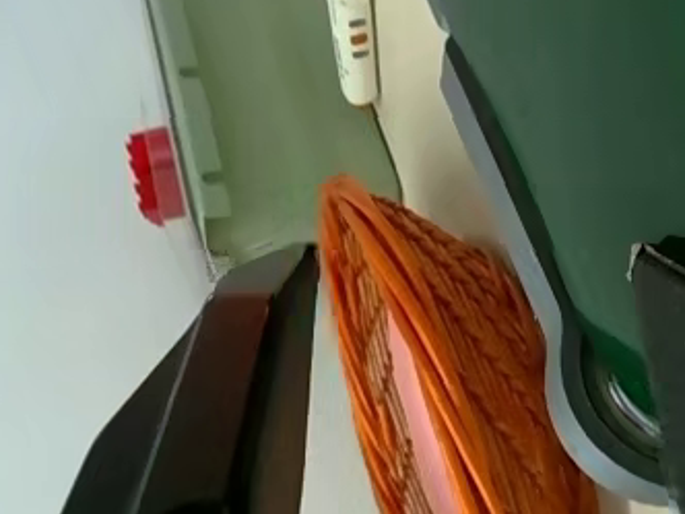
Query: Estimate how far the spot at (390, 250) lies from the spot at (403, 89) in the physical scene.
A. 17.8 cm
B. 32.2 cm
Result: A
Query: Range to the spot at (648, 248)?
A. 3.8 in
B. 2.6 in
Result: A
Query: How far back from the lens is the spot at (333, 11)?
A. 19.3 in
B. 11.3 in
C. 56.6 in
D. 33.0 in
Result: A
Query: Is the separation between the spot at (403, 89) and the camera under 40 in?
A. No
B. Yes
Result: B
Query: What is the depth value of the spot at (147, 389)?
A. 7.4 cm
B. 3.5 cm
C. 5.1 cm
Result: A
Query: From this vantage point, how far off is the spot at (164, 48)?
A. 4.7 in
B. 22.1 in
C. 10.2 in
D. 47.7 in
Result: B
